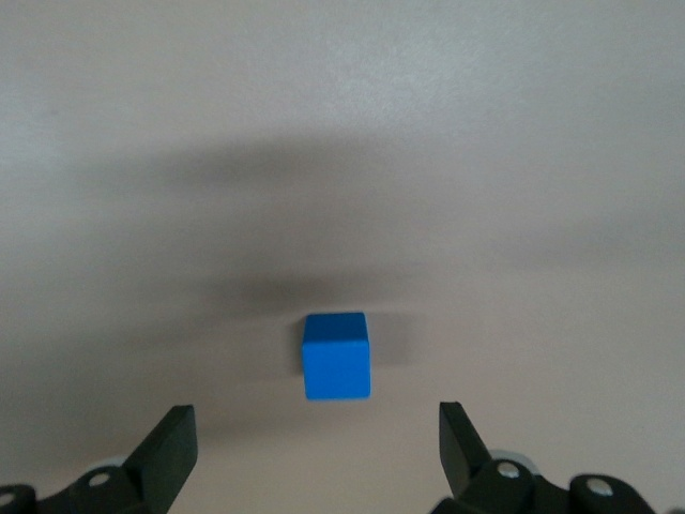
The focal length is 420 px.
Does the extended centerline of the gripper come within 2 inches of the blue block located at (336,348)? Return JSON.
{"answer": true}
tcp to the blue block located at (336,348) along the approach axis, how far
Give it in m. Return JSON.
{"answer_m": 0.135}
